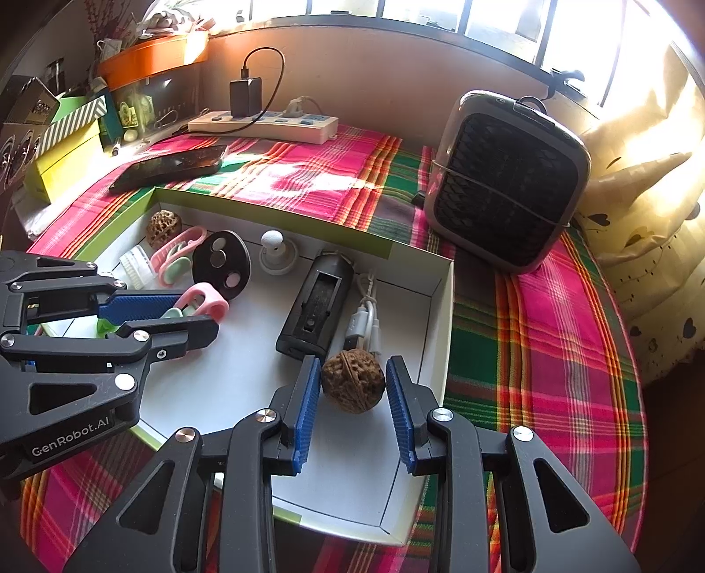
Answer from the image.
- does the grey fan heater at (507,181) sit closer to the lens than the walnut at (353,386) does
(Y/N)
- N
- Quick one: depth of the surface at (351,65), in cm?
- 35.0 centimetres
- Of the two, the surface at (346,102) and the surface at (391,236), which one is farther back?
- The surface at (346,102)
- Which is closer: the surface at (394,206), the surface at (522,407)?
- The surface at (522,407)
